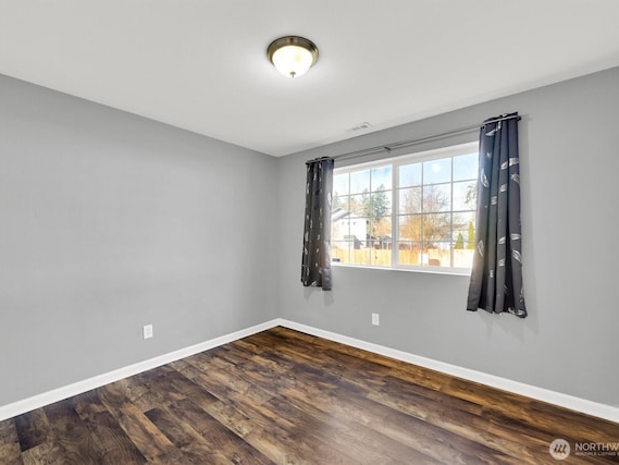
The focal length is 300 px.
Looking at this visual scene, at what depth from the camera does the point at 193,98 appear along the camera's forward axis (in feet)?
8.26

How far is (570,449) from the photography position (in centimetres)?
186

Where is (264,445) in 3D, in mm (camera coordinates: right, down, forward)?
(-285, 1346, 1860)

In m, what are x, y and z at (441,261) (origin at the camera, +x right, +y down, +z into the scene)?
(1.30, 0.29, 2.97)

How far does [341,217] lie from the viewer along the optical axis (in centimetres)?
382

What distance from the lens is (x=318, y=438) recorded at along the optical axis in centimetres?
194

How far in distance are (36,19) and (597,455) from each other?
4068 mm

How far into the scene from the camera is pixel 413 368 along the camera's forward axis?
2.93m

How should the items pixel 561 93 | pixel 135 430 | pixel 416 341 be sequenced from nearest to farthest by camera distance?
pixel 135 430
pixel 561 93
pixel 416 341

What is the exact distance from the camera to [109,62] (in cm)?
198

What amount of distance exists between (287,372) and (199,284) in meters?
1.39

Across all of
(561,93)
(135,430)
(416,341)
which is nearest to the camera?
(135,430)

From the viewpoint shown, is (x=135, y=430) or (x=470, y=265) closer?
(x=135, y=430)

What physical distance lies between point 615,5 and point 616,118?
900 millimetres

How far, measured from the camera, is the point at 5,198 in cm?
210

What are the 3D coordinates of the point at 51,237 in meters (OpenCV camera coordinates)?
(-2.06, 0.04, 2.30)

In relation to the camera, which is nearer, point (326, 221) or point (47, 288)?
point (47, 288)

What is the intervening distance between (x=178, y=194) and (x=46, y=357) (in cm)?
178

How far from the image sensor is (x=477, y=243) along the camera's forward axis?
2606 millimetres

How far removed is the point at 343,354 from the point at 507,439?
1613mm

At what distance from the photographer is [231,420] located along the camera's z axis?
210cm

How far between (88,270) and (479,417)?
10.8ft
